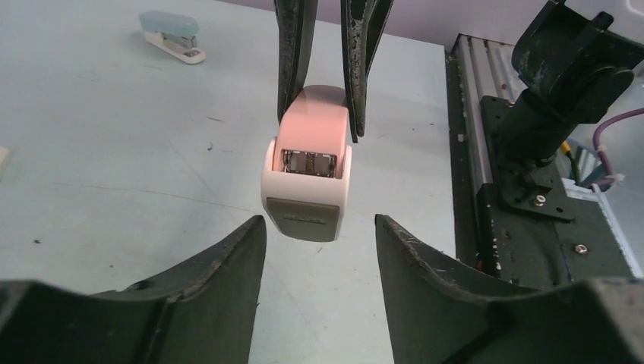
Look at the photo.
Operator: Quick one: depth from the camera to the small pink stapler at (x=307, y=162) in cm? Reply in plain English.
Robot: The small pink stapler at (x=307, y=162) sits about 10.5 cm away.
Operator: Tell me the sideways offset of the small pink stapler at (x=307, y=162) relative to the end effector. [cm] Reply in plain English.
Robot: I'd say 0.4 cm left.
